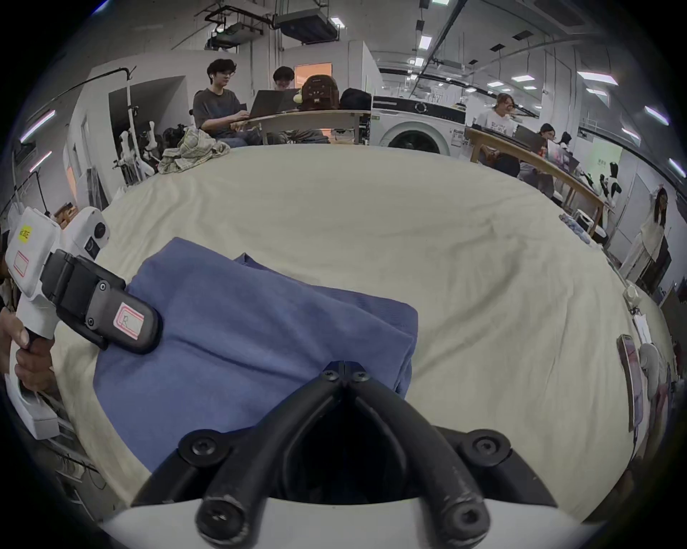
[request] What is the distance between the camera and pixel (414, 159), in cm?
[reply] Approx. 57.0 centimeters
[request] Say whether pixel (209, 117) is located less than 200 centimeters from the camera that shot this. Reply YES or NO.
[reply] YES
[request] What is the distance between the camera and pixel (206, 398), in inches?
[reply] Approx. 3.6 inches
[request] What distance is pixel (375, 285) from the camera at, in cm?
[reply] Approx. 17.4 centimeters
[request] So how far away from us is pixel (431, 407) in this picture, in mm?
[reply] Approx. 103 millimeters
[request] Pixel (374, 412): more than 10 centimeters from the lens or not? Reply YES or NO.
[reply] NO
